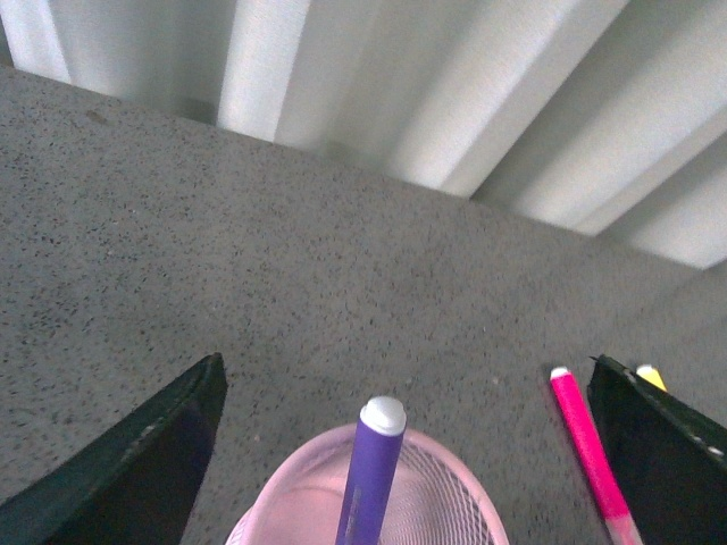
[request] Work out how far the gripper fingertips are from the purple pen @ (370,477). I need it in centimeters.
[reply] 5.4 centimeters.
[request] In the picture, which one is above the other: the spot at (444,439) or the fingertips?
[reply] The fingertips.
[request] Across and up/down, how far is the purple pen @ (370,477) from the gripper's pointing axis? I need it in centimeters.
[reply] Left: 0.7 centimeters and down: 5.2 centimeters.
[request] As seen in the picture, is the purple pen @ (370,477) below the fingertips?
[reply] Yes.
